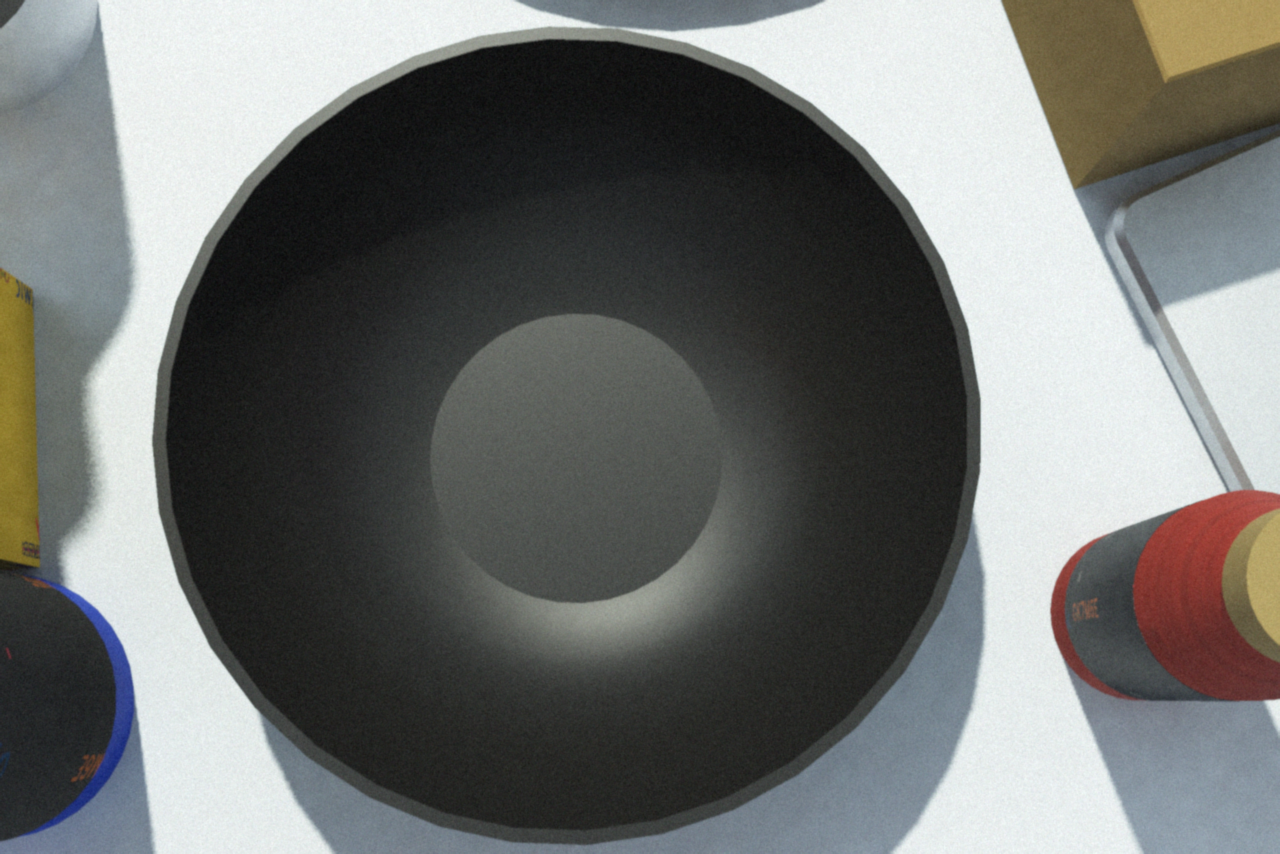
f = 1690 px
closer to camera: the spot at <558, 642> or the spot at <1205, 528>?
the spot at <1205, 528>
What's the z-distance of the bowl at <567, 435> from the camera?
0.425 m
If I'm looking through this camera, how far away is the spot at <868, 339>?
0.402 m
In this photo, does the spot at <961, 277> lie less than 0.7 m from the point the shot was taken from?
yep
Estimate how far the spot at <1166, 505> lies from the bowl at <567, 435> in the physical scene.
0.152 m
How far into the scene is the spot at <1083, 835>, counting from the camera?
0.414 m
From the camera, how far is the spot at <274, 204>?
0.386 m
